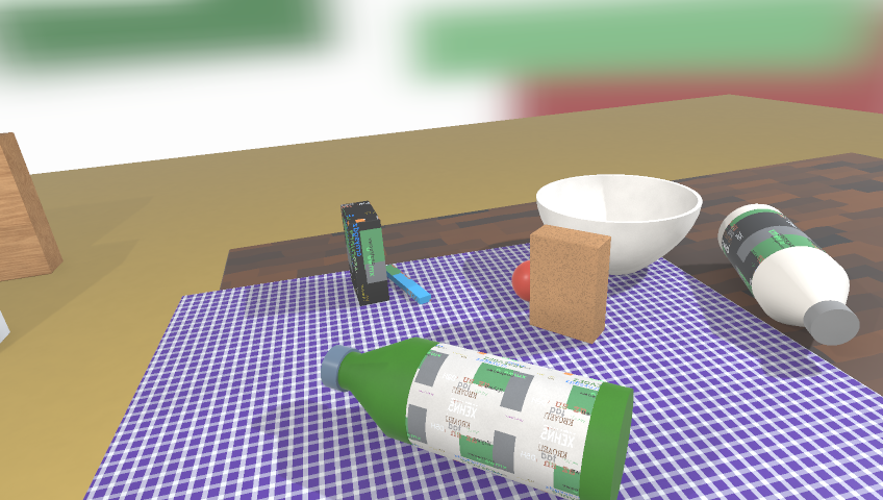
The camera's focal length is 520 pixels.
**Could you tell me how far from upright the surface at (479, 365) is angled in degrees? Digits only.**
89

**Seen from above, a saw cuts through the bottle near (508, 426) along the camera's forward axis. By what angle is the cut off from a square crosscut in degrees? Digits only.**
27

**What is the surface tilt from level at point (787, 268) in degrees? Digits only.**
45

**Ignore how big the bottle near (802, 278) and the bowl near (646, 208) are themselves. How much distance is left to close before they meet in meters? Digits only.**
0.03

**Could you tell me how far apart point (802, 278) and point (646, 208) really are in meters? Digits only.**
0.21

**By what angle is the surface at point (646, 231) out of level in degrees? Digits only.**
79

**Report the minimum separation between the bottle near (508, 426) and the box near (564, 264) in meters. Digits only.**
0.11

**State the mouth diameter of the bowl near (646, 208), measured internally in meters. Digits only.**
0.15

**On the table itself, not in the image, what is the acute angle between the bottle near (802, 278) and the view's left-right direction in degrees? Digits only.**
78

